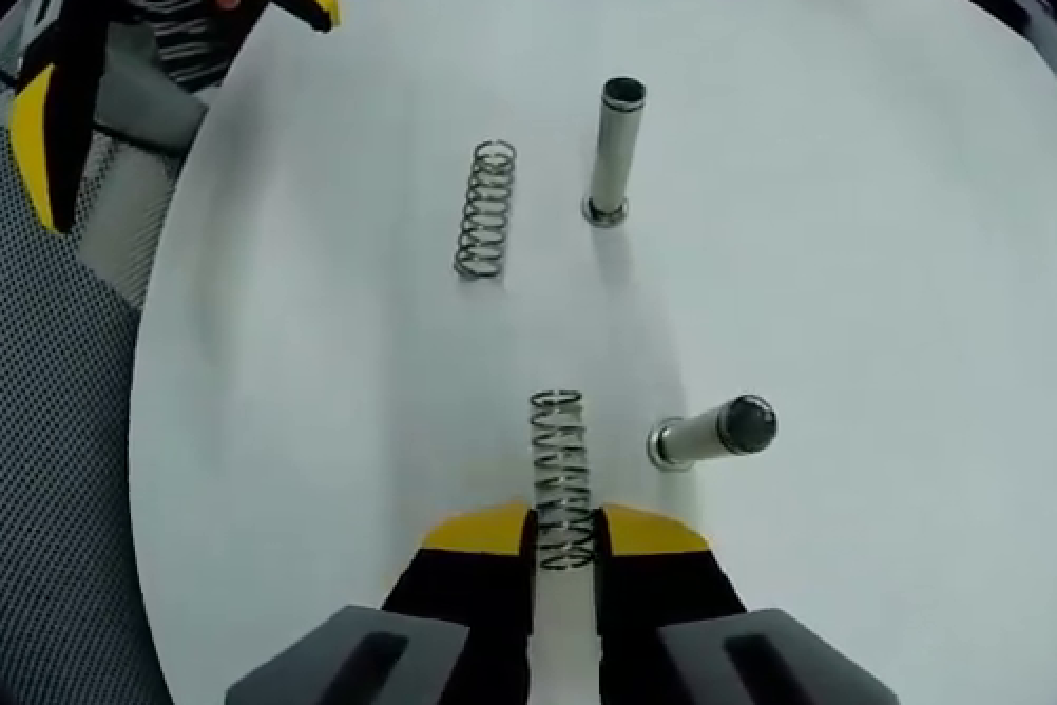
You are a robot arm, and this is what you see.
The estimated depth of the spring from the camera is 12.6 cm.
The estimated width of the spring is 1.6 cm.
